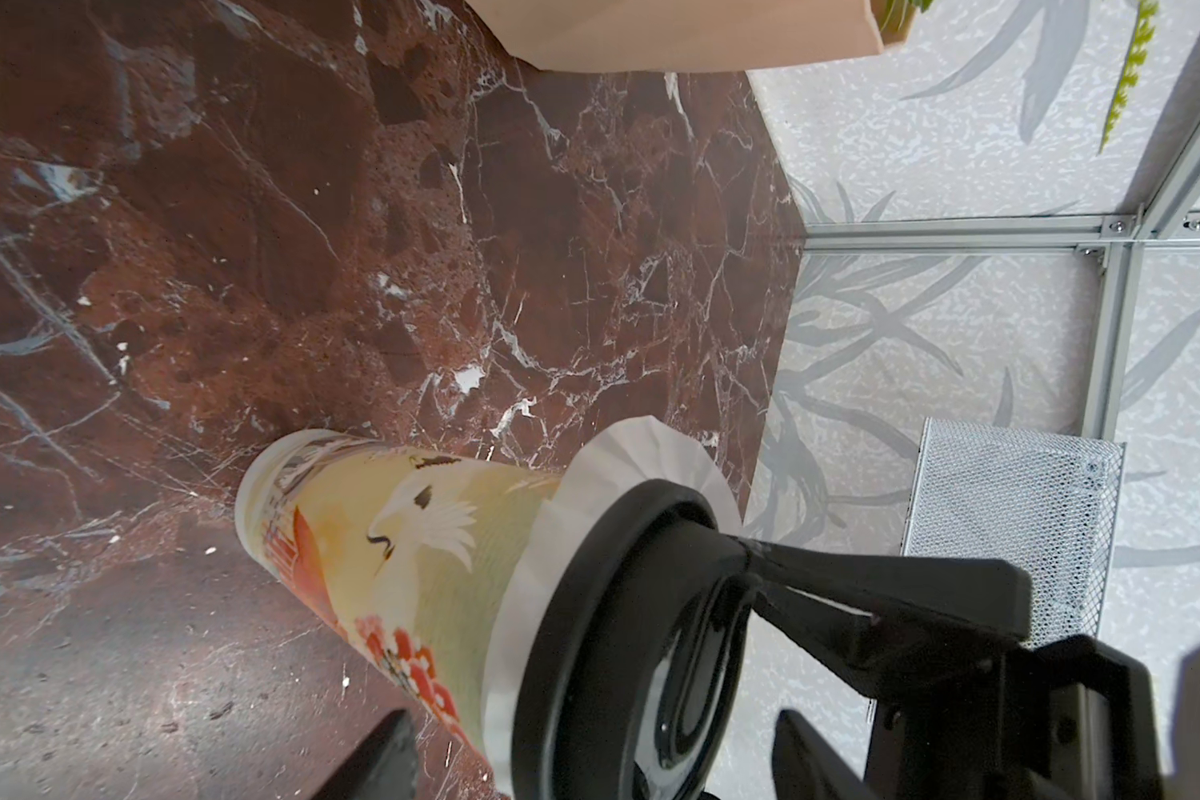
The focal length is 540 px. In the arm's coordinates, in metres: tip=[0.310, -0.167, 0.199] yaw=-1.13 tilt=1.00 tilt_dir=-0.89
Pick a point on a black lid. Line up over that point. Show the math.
Black lid: pixel (578, 658)
Going straight down, the gripper lands at: (166, 500)
Gap right in the picture ≈ 0.015 m
Gap up in the picture ≈ 0.001 m
Picture right, in the arm's axes = (cos(yaw), sin(yaw)) = (cos(-1.13), sin(-1.13)) = (0.427, -0.904)
Picture up, in the arm's axes = (-sin(yaw), cos(yaw)) = (0.904, 0.427)
Move = gap right · picture right + gap up · picture up = 0.015 · (0.427, -0.904) + 0.001 · (0.904, 0.427) = (0.007, -0.013) m
Target = tip + move = (0.310, -0.167) + (0.007, -0.013) = (0.317, -0.180) m
Length of the move = √(0.007² + (-0.013)²) = 0.015 m
Lined up before moving (within 0.02 m)? 0.015 < 0.02, so yes
